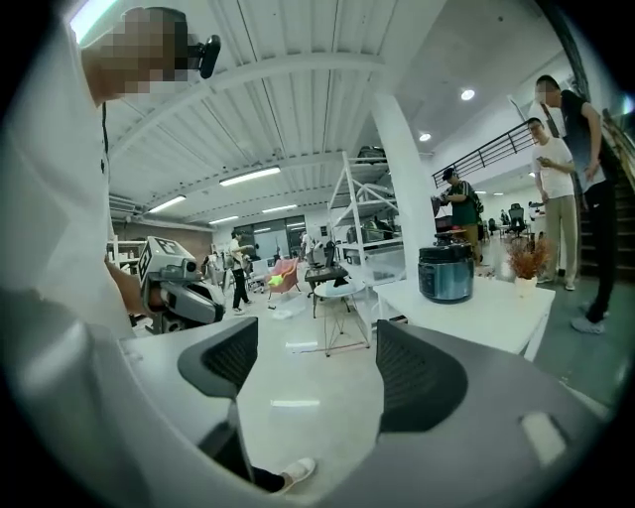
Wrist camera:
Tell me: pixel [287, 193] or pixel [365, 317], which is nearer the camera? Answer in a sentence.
Checking pixel [287, 193] against pixel [365, 317], the one with less depth is pixel [365, 317].
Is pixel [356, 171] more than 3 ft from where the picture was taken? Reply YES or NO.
YES
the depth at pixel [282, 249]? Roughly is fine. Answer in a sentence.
From the lens, pixel [282, 249] is about 16 ft away.
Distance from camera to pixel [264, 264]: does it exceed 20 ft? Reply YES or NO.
NO
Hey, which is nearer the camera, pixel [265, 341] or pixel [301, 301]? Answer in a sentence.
For pixel [265, 341] versus pixel [301, 301], closer to the camera is pixel [265, 341].
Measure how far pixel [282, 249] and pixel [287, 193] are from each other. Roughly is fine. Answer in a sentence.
The distance from pixel [282, 249] to pixel [287, 193] is 6 ft.
